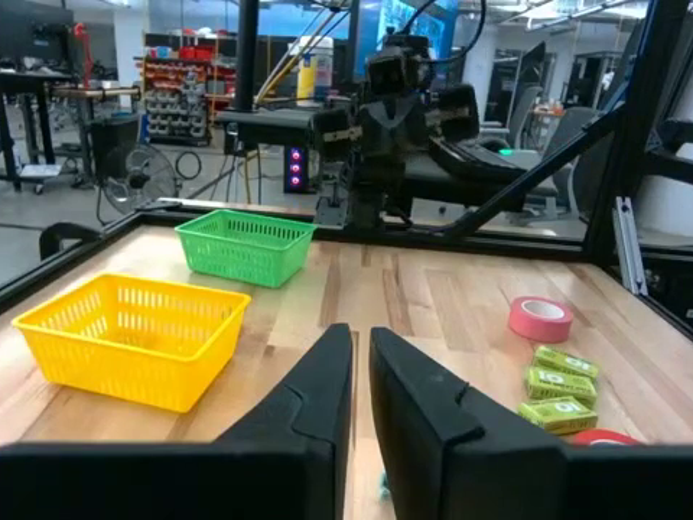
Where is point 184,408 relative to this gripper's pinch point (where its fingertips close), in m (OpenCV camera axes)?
(-0.127, 0.092, 0.236)

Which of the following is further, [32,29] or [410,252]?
[32,29]

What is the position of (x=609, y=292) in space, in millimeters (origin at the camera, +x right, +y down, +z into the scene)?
(359, 45, 658)

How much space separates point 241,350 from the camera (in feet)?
1.44

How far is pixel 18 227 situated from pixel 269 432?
3.19 metres

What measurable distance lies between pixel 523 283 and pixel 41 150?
3671 millimetres

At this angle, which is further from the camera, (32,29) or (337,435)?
(32,29)

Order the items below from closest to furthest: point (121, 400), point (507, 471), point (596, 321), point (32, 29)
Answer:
point (507, 471) < point (121, 400) < point (596, 321) < point (32, 29)

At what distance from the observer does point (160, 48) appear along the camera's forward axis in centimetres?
337.1

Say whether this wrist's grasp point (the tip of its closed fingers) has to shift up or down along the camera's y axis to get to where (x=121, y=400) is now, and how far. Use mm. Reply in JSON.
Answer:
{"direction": "down", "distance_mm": 91}

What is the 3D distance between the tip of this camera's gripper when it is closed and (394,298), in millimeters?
471

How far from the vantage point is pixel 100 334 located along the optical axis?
0.42 m

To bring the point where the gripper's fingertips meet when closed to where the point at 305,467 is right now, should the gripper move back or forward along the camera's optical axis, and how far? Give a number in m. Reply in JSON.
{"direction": "back", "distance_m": 0.075}

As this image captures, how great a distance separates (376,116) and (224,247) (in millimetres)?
241

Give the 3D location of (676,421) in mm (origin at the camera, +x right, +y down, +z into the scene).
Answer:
(276, 135, 405)

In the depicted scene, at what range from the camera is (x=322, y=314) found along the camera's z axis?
0.52 meters

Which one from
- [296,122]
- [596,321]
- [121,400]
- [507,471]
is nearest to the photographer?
[507,471]

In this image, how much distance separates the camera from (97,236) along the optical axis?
24.93 inches

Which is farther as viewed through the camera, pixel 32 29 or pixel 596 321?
pixel 32 29

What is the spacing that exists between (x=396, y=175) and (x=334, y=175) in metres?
0.11

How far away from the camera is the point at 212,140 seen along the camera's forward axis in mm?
3783

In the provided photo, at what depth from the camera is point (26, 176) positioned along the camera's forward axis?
310.3 cm

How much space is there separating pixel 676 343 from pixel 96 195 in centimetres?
357.9

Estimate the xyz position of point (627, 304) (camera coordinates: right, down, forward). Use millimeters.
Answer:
(363, 57, 626)

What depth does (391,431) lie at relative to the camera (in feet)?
0.28

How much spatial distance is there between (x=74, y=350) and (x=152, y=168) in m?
3.11

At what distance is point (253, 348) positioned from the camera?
0.44 m
